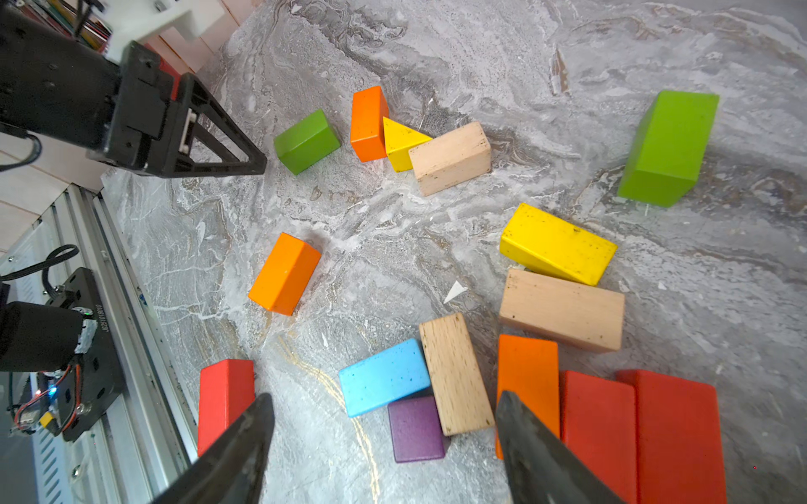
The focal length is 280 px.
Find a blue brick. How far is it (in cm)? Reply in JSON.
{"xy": [384, 376], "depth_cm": 18.0}
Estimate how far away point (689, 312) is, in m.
0.164
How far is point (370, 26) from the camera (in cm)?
36.2
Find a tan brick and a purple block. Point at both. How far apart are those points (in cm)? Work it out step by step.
Tan brick: at (456, 376), depth ~ 16.6 cm
Purple block: at (415, 429), depth ~ 16.5 cm
Gap across the image ~ 3.8 cm
Depth gap = 16.6 - 16.5 = 0.1 cm
Total distance = sqrt(gap across the image**2 + depth gap**2) = sqrt(3.8**2 + 0.1**2) = 3.8 cm
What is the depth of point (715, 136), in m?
0.192
